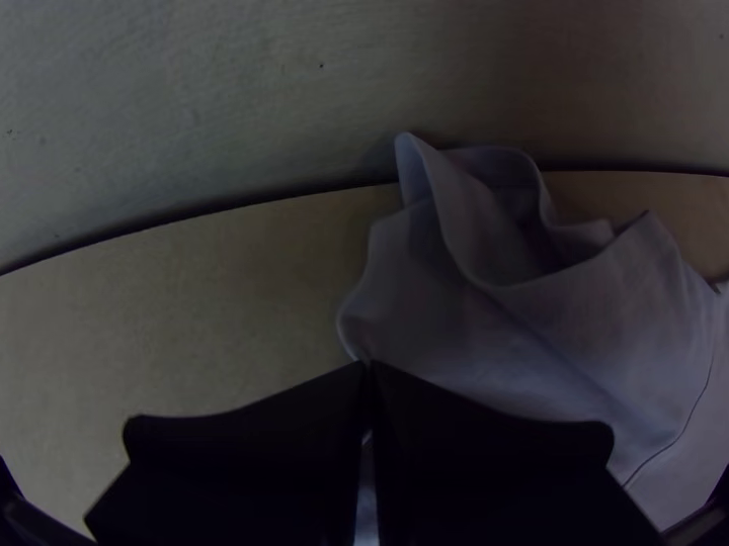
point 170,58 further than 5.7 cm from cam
Yes
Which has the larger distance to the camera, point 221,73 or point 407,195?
Point 407,195
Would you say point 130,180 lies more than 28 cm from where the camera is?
No
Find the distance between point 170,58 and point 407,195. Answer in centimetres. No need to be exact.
Approximately 11 cm
